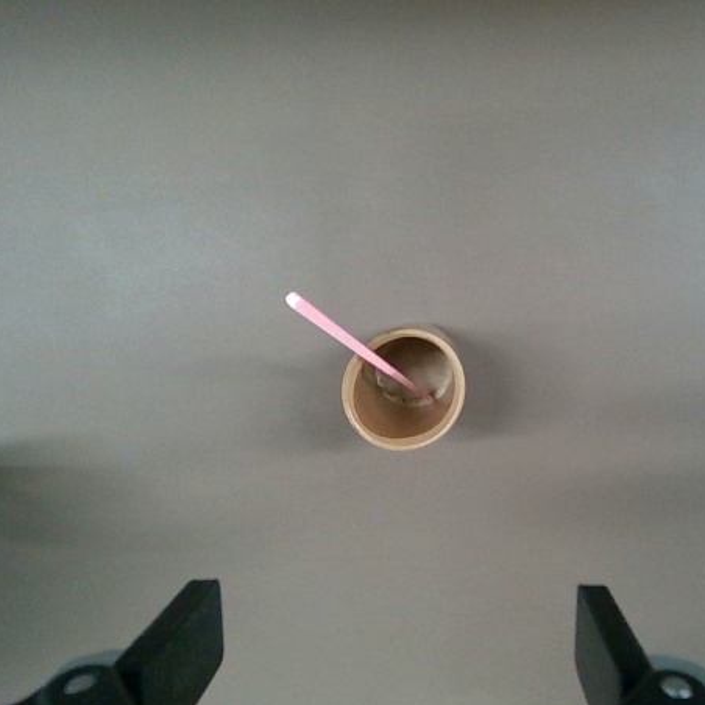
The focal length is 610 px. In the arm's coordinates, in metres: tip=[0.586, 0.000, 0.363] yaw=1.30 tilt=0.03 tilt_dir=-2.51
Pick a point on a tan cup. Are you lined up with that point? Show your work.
Tan cup: at (396, 420)
Spot straight below the gripper: (431, 429)
Error right in the picture ≈ -0.028 m
Error up in the picture ≈ -0.004 m
Picture right, in the arm's axes = (cos(yaw), sin(yaw)) = (cos(1.30), sin(1.30)) = (0.267, 0.964)
Picture up, in the arm's axes = (-sin(yaw), cos(yaw)) = (-0.964, 0.267)
Move = error right · picture right + error up · picture up = -0.028 · (0.267, 0.964) + (-0.004) · (-0.964, 0.267) = (-0.004, -0.028) m
Goal = tip + move = (0.586, 0.000) + (-0.004, -0.028) = (0.582, -0.028) m
Length of the move = √((-0.004)² + (-0.028)²) = 0.028 m
Lined up (within 0.02 m)? 0.028 ≥ 0.02, so no
